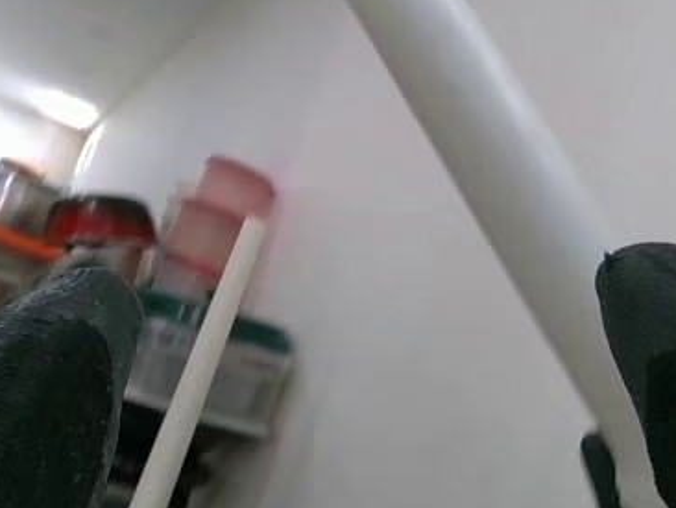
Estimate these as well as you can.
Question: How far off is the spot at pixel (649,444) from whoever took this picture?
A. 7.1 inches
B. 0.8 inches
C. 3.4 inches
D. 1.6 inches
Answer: C

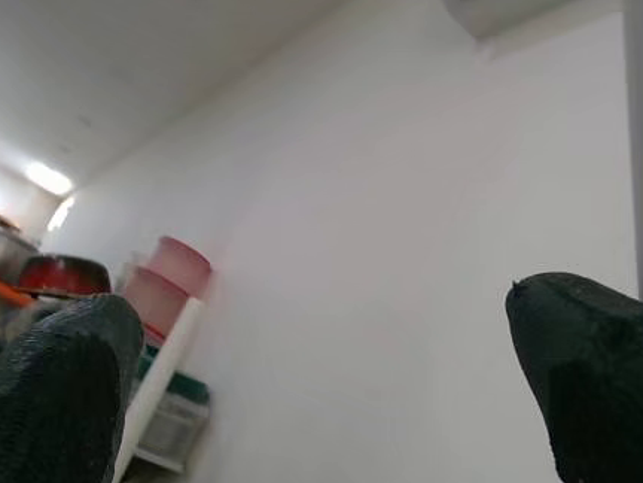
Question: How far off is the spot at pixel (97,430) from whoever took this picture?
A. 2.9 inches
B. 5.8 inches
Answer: A

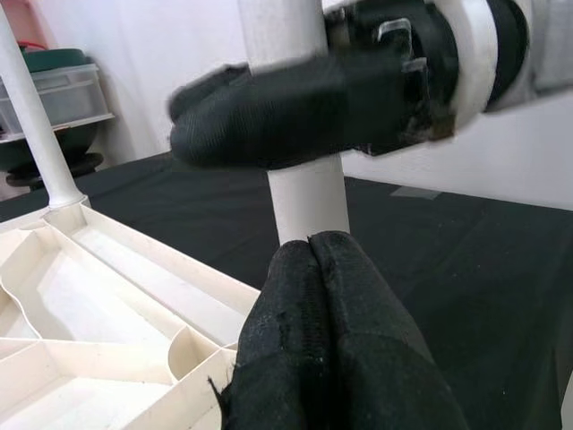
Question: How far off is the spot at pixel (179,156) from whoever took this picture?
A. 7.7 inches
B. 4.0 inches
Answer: B

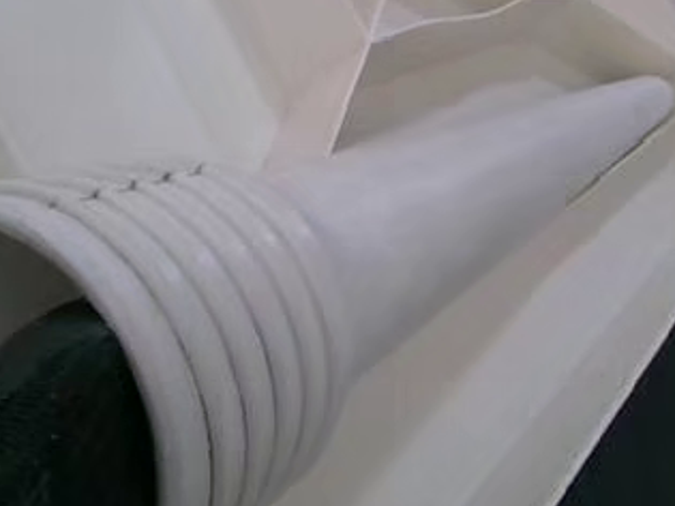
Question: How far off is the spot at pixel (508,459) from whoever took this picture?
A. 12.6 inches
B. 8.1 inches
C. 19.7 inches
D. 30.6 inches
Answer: B

